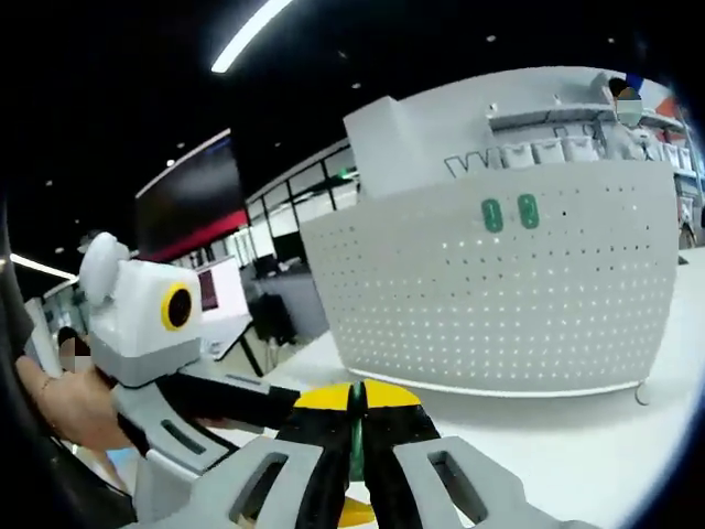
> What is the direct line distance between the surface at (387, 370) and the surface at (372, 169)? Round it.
About 263 cm.
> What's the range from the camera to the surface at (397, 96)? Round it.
About 231 cm.
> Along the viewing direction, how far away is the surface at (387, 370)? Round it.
About 47 cm.
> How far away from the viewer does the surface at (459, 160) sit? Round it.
About 228 cm.
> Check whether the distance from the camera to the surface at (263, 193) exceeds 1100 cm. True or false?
False.
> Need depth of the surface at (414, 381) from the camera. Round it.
About 44 cm.
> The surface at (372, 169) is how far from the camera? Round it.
About 265 cm.
